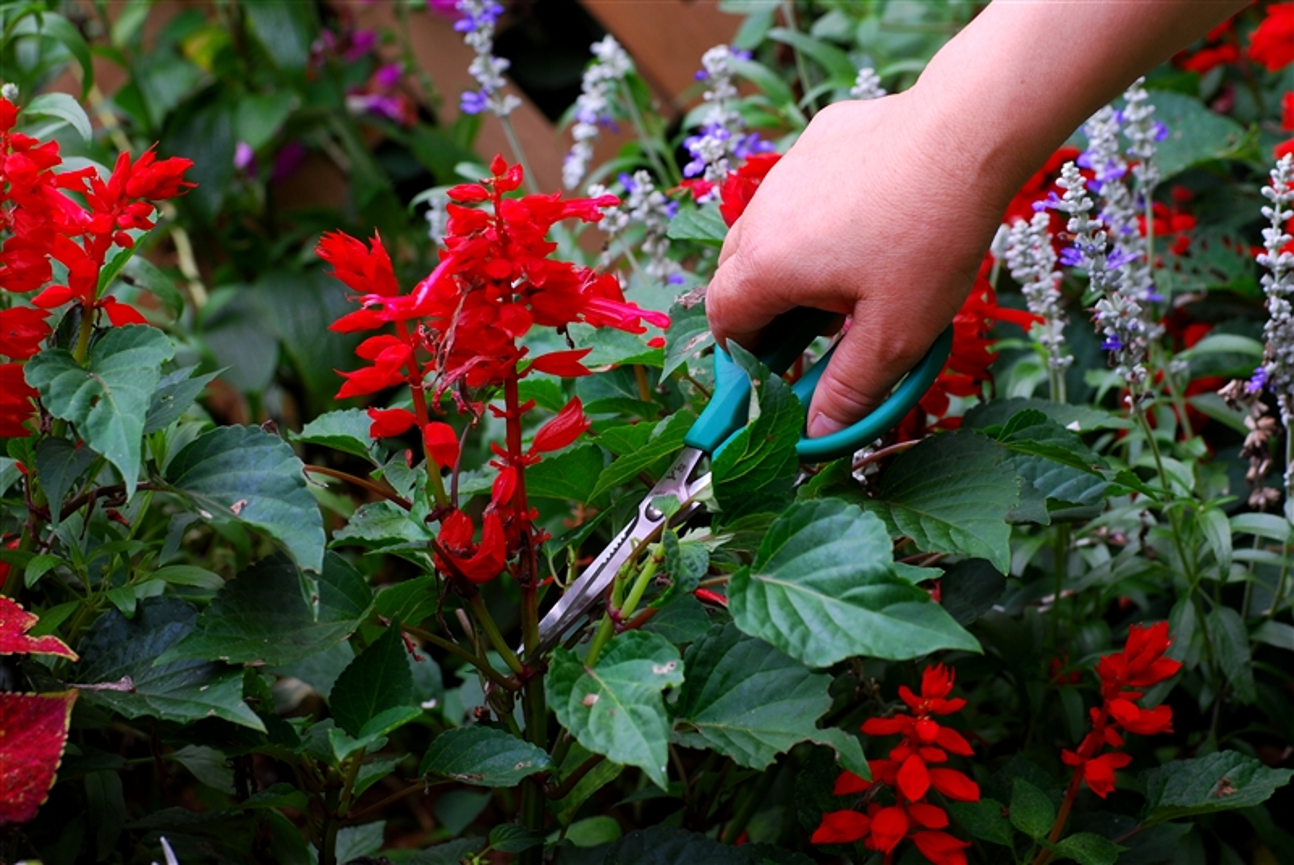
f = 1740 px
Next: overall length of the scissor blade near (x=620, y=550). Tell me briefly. Best guess, 3.5 inches.
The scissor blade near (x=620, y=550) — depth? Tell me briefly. 23.9 inches, roughly.
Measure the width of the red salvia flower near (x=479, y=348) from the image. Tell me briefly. Somewhere near 4.3 inches.
